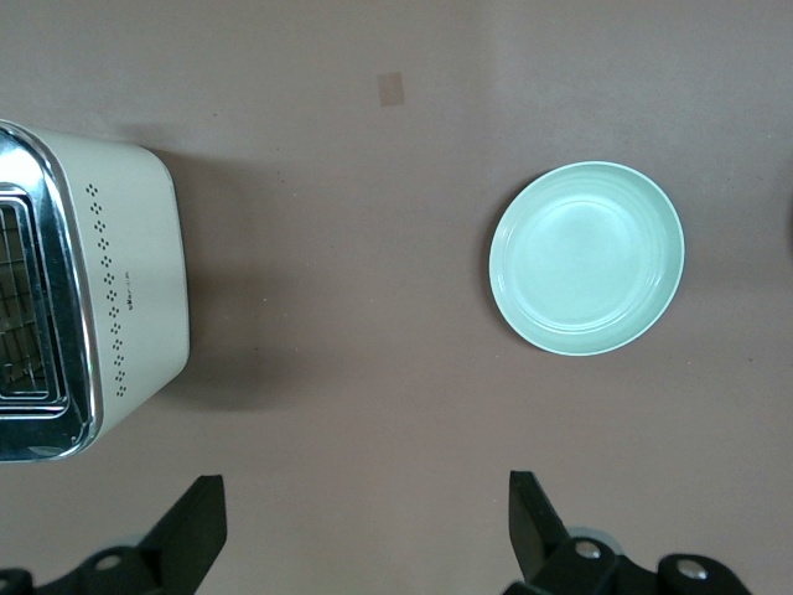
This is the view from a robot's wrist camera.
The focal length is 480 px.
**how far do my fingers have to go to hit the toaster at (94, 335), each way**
left: 215 mm / up: 22 mm / forward: 188 mm

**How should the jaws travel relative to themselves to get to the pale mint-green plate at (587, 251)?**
right: 205 mm / up: 86 mm / forward: 345 mm

